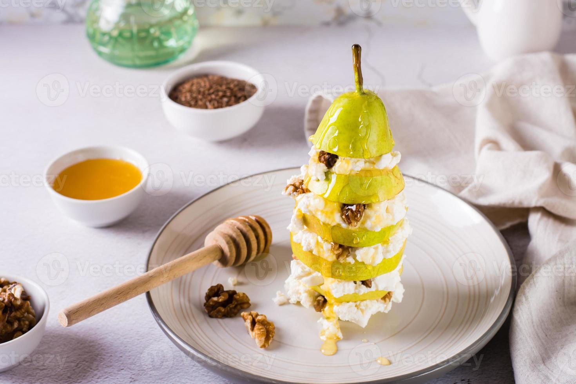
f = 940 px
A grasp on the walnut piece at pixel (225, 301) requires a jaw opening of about 21 mm.
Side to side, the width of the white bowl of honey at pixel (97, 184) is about 73 mm.
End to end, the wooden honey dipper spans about 155 mm.
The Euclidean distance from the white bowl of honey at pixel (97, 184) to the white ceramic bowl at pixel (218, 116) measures 115 mm.
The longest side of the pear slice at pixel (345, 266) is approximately 64 mm.
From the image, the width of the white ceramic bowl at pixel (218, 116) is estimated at 81 mm.
